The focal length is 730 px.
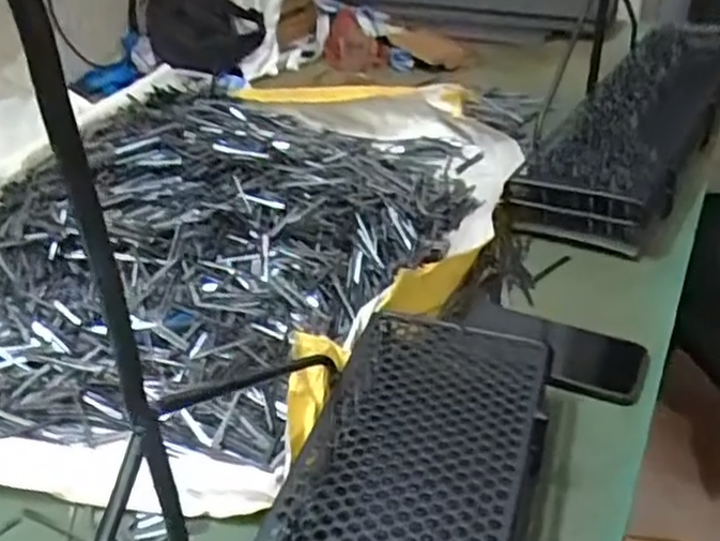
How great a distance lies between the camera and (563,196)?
2.661 ft

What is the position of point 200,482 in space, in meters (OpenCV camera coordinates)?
(-0.120, 0.160, 0.541)

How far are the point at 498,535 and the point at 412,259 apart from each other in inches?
14.34

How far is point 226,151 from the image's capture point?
0.849m

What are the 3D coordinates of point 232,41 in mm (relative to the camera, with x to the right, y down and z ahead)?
(-261, -469, 1479)

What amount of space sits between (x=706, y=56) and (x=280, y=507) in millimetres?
922

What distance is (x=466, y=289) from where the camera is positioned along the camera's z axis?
0.751 meters

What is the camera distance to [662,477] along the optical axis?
1.254 metres

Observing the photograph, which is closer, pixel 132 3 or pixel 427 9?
pixel 132 3

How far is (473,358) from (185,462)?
0.239 meters

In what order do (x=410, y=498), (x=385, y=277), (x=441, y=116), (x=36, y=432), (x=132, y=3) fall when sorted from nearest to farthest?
(x=410, y=498)
(x=36, y=432)
(x=385, y=277)
(x=441, y=116)
(x=132, y=3)

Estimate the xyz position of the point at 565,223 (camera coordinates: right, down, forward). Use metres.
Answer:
(0.227, -0.052, 0.825)

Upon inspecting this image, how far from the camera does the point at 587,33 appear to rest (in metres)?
1.337

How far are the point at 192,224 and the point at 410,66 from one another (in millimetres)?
721

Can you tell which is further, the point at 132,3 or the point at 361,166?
the point at 132,3

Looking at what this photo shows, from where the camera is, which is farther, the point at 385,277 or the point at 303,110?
the point at 303,110

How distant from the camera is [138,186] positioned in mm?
827

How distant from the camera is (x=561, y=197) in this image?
812 millimetres

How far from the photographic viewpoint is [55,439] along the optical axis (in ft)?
1.950

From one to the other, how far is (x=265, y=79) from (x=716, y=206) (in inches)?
31.75

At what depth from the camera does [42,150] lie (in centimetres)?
94.6

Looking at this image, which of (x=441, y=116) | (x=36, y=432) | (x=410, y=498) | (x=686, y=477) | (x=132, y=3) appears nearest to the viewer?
(x=410, y=498)

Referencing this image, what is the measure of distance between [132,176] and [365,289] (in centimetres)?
32.0
